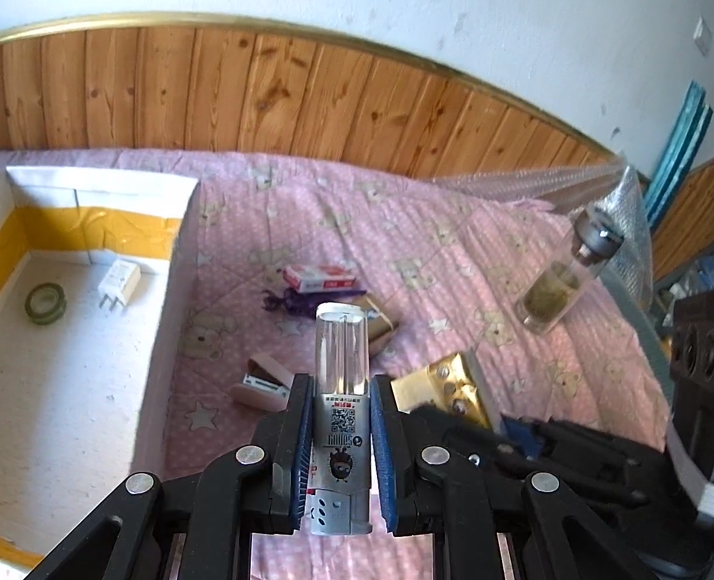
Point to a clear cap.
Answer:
[341, 366]

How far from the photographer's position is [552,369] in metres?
0.433

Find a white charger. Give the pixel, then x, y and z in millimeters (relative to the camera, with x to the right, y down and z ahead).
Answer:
(120, 284), at (-227, -6, 297)

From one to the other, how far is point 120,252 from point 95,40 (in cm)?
36.8

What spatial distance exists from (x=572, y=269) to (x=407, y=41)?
16.56 inches

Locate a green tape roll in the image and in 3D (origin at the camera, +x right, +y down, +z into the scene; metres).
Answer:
[43,302], at (-0.311, 0.013, 0.263)

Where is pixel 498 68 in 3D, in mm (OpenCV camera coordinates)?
(258, -393, 528)

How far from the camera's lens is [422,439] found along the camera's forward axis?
8.8 centimetres

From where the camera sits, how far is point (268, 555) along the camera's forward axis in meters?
0.207

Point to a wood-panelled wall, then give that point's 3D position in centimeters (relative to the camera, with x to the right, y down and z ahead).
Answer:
(255, 89), at (-15.4, -31.1, 48.6)

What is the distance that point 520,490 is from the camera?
69mm

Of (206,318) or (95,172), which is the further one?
(206,318)

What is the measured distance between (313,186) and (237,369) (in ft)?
1.085

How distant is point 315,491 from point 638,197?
1.012 m

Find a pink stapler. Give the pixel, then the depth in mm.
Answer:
(264,384), 287 mm

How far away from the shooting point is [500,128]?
2.031 feet

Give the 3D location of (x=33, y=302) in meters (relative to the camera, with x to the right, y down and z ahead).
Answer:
(-0.323, 0.012, 0.257)

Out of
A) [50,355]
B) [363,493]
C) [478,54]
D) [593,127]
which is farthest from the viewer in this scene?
[593,127]

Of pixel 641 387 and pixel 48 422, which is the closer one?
pixel 48 422

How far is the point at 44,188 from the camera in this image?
0.242 m

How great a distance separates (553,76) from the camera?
0.546m

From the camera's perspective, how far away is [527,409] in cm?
37.5

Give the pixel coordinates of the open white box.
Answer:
(166, 278)
